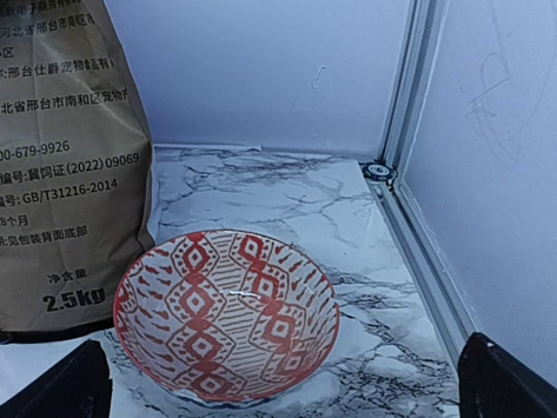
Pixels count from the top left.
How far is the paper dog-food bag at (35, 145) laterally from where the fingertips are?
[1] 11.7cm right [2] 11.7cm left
2
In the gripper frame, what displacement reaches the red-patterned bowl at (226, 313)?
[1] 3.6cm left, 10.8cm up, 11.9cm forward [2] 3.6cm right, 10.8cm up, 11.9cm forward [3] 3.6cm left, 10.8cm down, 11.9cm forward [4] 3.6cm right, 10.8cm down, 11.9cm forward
3
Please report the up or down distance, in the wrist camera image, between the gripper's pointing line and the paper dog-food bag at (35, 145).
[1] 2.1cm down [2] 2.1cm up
2
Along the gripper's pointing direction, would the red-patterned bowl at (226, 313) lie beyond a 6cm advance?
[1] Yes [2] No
1
